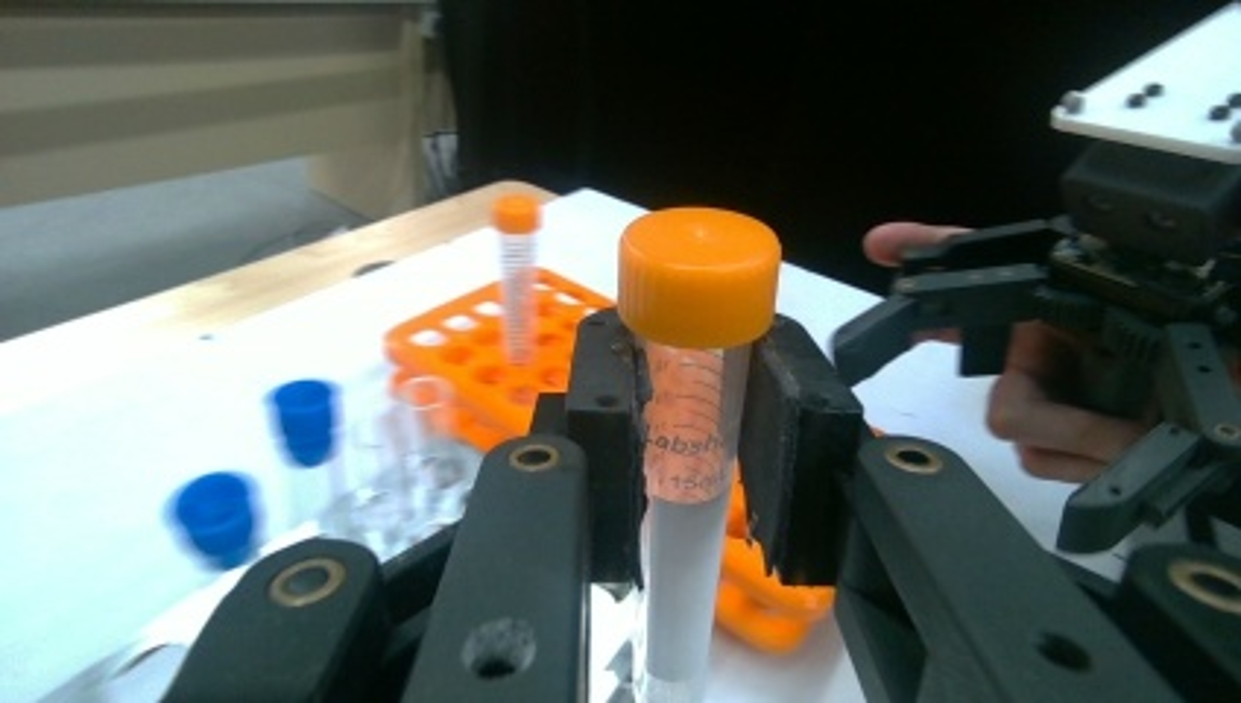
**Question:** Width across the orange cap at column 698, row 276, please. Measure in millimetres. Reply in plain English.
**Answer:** Around 21 millimeters across.

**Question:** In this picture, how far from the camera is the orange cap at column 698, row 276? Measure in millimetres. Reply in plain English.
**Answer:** The orange cap at column 698, row 276 sits about 80 millimeters away.

